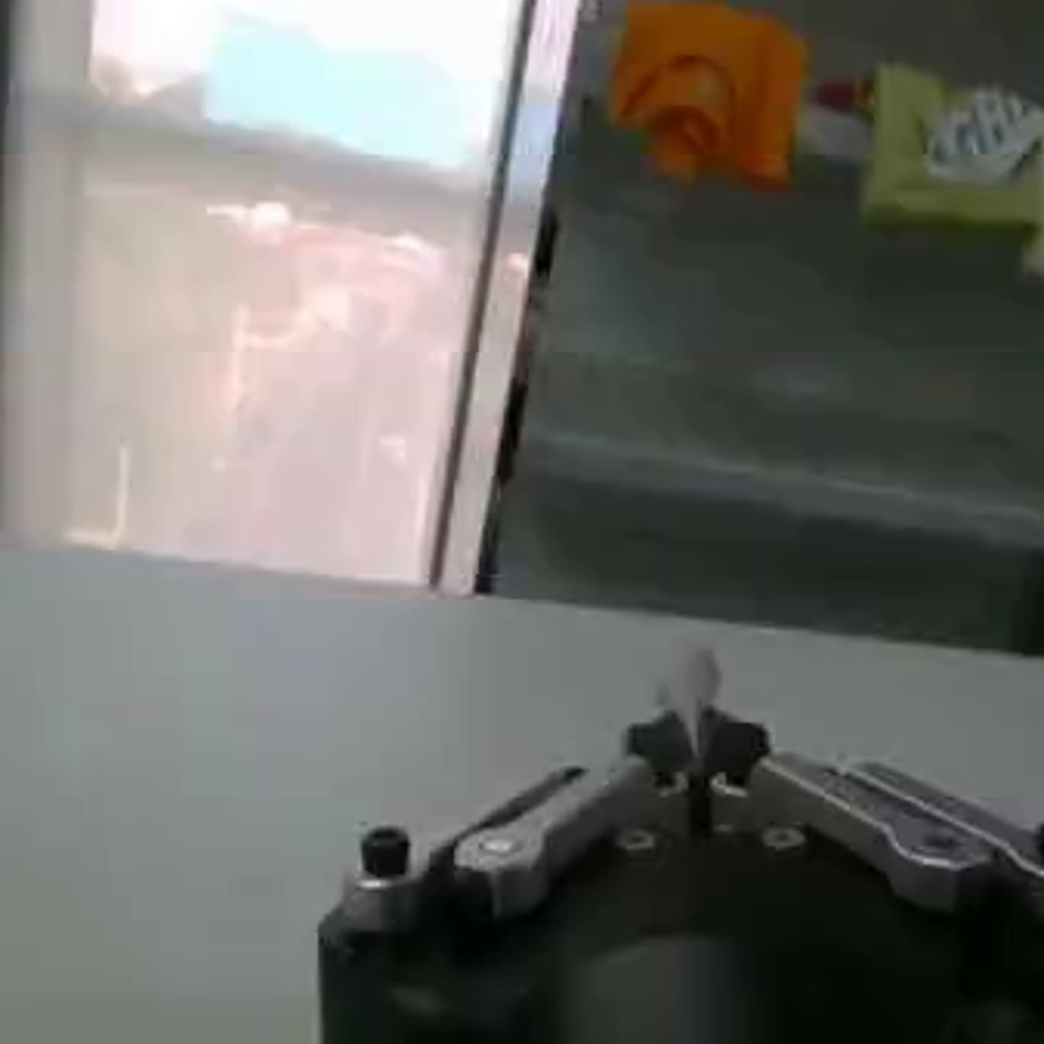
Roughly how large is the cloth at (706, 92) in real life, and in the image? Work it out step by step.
Actual size ≈ 18.0 cm
Edges: (612, 79), (798, 106)
Size in pixels = √((798 − 612)² + (106 − 79)²) = 188 px
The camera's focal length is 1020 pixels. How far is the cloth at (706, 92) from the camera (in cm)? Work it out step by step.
Distance from the camera = focal length × actual size ÷ size in pixels = 1020 × 18.0 ÷ 188 = 97.7 cm
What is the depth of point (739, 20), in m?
0.944
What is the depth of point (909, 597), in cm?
155.7
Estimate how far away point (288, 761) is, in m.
0.331
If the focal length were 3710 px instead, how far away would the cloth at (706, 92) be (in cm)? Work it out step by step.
Distance from the camera = focal length × actual size ÷ size in pixels = 3710 × 18.0 ÷ 188 = 355.2 cm
